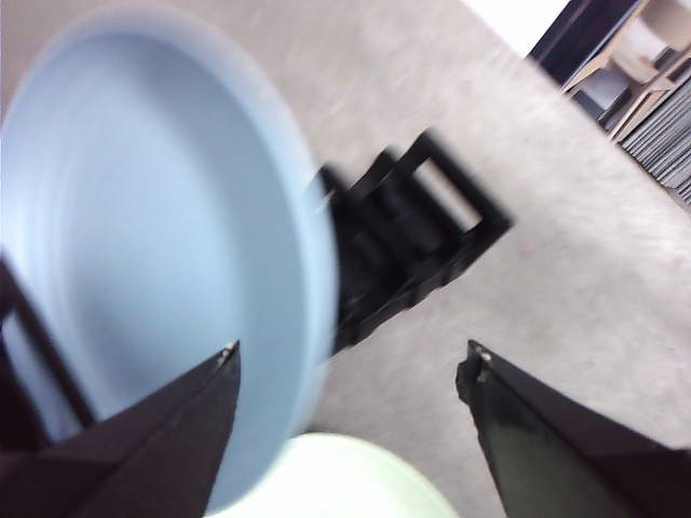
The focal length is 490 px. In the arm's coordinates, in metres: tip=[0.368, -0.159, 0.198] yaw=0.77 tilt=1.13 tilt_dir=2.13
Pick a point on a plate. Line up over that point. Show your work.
Plate: pixel (168, 232)
Spot straight below the gripper: (273, 472)
Gap right in the image ≈ -0.060 m
Gap up in the image ≈ 0.101 m
Image right, in the arm's axes = (cos(yaw), sin(yaw)) = (cos(0.77), sin(0.77)) = (0.718, 0.696)
Image up, in the arm's axes = (-sin(yaw), cos(yaw)) = (-0.696, 0.718)
Move = gap right * image right + gap up * image up = -0.060 * (0.718, 0.696) + 0.101 * (-0.696, 0.718) = (-0.113, 0.031) m
New position = tip + move = (0.368, -0.159) + (-0.113, 0.031) = (0.255, -0.128) m
Distance to move = sqrt((-0.113)^2 + 0.031^2) = 0.117 m
Already lined up (within 0.02 m)? 0.117 >= 0.02, so no
